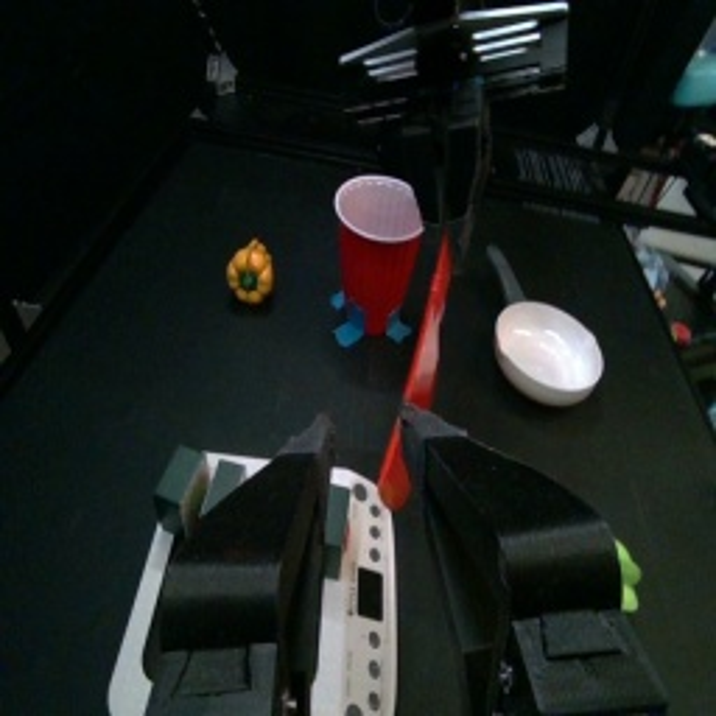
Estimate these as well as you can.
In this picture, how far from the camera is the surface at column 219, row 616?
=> 2.7 inches
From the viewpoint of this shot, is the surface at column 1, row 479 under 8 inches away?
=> No
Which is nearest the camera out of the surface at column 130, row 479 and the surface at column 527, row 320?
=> The surface at column 130, row 479
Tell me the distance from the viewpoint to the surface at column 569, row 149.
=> 29.4 inches
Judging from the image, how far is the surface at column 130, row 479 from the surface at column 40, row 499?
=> 2.5 inches
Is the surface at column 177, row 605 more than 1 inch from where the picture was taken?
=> Yes
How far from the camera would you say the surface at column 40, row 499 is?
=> 13.0 inches
